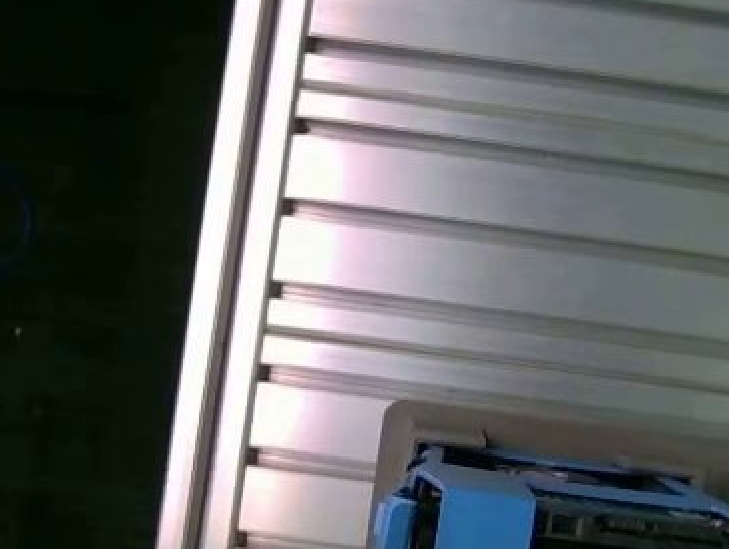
1. pixel <33, 334> further than 80 centimeters from cam
Reply YES or NO.
YES
2. Need the closer of pixel <1, 395> and pixel <535, 161> to the camera.
pixel <535, 161>
3. Which one is less deep in the scene, pixel <211, 336> or pixel <203, 111>?
pixel <211, 336>
4. What distance separates pixel <368, 423> from the camera? Use centimeters. Leave out the unit.
38
5. Checking: how far is pixel <484, 115> from my camera right now? Use centimeters. Leave out the unit.
38
6. Measure how far pixel <368, 423> and pixel <484, 115> are from each other. Use centimeters. Leave out the unit.
16
7. How much is the distance from pixel <203, 111> to pixel <33, 334>? Use centimeters. Leave out the unit.
43
